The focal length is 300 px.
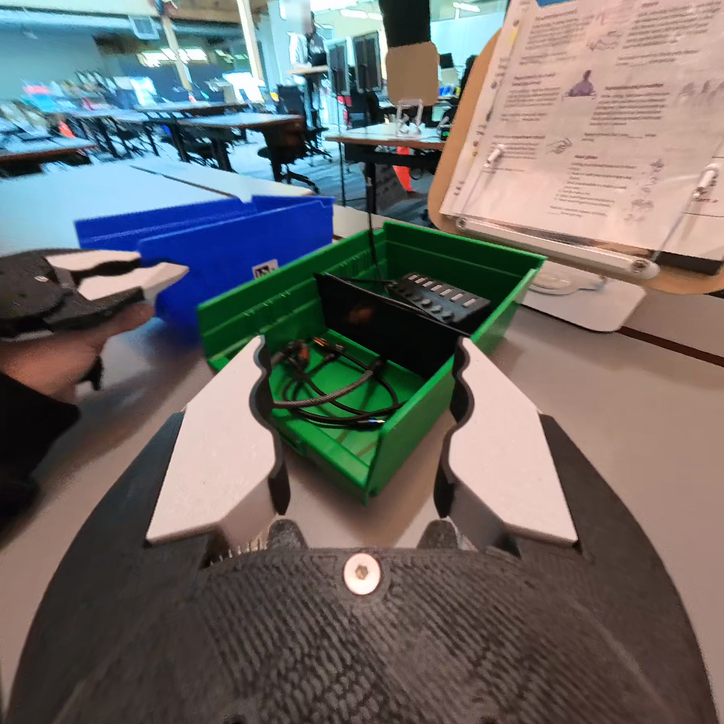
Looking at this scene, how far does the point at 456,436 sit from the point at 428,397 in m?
0.121

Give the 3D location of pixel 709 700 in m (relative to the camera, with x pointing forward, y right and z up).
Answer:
(0.041, 0.047, -0.045)

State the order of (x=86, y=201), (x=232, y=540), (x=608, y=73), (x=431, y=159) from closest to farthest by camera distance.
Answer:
(x=232, y=540)
(x=608, y=73)
(x=86, y=201)
(x=431, y=159)

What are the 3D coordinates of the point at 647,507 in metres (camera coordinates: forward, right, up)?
(0.227, 0.213, -0.109)

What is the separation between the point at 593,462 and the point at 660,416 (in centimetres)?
9.8

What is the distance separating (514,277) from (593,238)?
0.263 feet

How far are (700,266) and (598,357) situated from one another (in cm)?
11.5

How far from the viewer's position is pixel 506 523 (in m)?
0.061

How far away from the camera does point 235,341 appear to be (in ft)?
1.009

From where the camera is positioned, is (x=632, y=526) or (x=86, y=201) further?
(x=86, y=201)

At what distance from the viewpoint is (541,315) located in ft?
1.368

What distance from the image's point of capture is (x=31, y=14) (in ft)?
13.323

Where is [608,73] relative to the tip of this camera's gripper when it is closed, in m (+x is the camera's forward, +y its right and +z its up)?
(0.148, 0.244, 0.271)

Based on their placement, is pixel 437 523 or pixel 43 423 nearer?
pixel 437 523

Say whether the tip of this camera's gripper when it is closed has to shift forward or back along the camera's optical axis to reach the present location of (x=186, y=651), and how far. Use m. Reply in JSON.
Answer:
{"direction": "back", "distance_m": 0.111}

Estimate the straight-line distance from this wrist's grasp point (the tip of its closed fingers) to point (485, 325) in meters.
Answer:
0.126

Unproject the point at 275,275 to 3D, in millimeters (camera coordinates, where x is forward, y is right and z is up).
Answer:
(315, -90, 90)

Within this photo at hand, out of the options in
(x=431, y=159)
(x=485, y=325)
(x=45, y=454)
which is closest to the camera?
(x=485, y=325)

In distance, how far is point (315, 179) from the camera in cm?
429.6

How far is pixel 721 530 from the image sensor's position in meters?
0.213

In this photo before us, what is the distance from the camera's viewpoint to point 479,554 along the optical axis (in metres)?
0.052

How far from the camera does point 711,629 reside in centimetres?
17.6

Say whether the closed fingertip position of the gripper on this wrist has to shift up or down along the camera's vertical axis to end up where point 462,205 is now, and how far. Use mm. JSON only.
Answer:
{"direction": "up", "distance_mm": 187}

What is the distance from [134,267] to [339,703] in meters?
0.359

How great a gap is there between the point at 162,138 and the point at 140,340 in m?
5.634

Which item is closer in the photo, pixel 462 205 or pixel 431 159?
pixel 462 205

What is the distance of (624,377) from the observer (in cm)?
32.4
